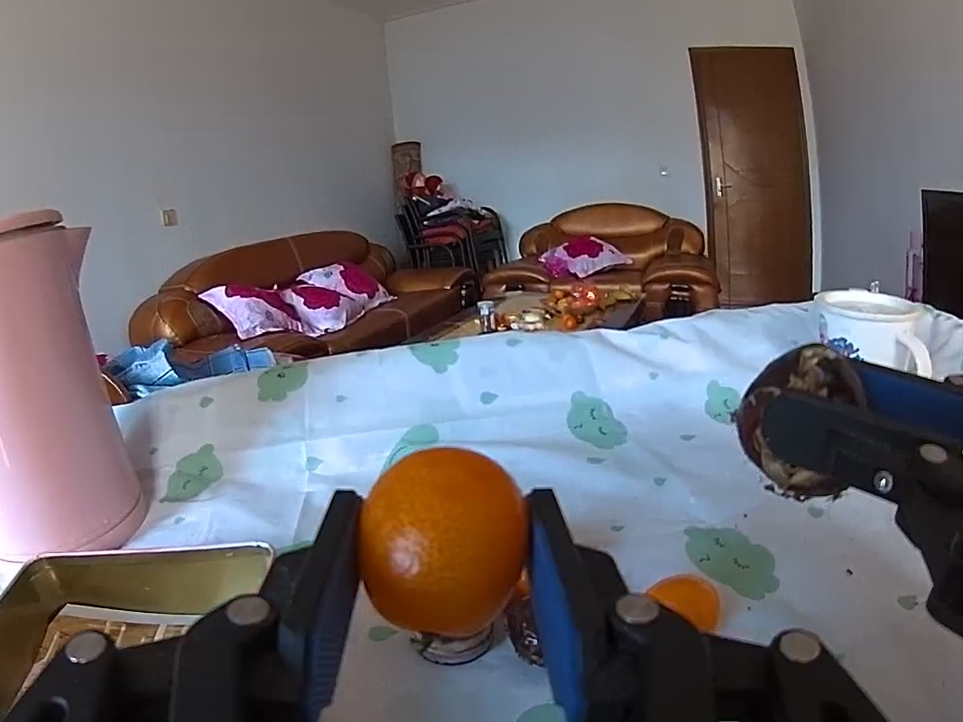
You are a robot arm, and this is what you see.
Suppose two copies of the tall pink kettle slid sideways at the same speed in opposite directions. Which way, left or right, is the one that exits the photo first going?
left
If an ultrasonic sensor beside the lens pinged both, which echo would return first: the orange at (x=446, y=520) or the tall pink kettle?
the orange
If a robot misplaced the tall pink kettle onto the orange at (x=446, y=520)'s location, which direction in the image fixes it, right or left?
left
